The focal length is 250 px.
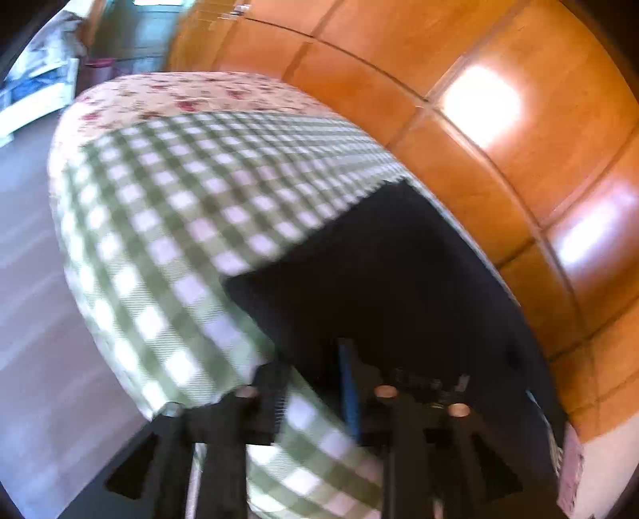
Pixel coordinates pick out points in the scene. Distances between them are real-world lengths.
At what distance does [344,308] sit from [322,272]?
29mm

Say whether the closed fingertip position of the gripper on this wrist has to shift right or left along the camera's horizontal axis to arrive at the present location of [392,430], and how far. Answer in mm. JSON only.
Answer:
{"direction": "right", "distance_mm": 23}

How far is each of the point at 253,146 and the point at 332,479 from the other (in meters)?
0.278

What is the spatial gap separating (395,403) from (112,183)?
0.661ft

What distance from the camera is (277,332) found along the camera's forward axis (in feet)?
0.386

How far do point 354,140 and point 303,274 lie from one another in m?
0.346

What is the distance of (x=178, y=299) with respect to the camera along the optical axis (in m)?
0.111

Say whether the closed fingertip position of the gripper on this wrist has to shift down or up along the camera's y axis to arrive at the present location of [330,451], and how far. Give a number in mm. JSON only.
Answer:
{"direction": "down", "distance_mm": 59}

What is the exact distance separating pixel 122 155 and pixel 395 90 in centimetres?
56.9

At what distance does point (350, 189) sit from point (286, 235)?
0.438ft

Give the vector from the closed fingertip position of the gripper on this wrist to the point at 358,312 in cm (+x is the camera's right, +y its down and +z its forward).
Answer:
(3.0, -1.1, 3.0)

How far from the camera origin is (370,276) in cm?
18.6

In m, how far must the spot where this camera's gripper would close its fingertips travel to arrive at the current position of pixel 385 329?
0.060

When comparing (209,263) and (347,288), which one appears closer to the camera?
(209,263)

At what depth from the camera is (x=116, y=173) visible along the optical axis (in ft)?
0.397

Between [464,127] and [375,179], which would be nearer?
[375,179]

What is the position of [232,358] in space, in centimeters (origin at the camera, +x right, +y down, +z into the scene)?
(-4.0, 4.0, 11.2)

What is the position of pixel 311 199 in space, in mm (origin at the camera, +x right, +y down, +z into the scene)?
(-2, -70, 214)

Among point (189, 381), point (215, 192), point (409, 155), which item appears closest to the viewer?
point (189, 381)

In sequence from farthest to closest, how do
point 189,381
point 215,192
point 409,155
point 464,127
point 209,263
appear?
1. point 409,155
2. point 464,127
3. point 215,192
4. point 209,263
5. point 189,381

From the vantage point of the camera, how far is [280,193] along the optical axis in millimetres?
197

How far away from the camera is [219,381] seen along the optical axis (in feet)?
0.338

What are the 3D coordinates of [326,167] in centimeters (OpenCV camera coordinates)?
(1.6, -12.9, 26.9)

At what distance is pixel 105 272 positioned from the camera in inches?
3.71

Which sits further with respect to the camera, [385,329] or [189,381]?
[385,329]

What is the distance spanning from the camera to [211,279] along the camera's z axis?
4.99 inches

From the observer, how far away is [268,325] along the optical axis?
0.119 metres
